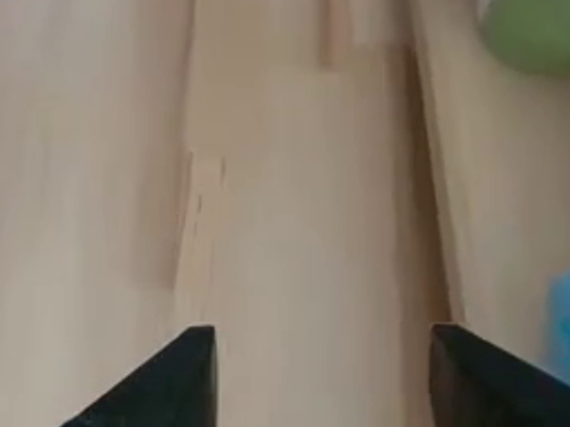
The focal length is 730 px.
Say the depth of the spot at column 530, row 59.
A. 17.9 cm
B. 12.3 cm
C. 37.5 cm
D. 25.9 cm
C. 37.5 cm
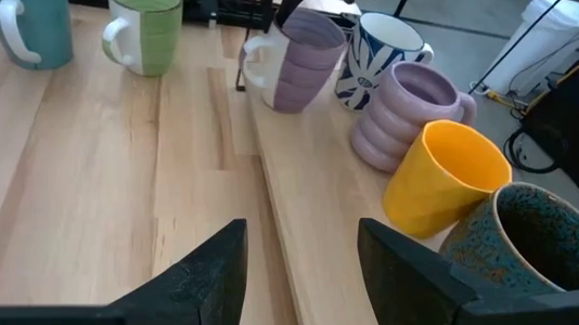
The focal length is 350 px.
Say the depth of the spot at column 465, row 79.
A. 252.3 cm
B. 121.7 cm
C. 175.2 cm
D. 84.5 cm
A. 252.3 cm
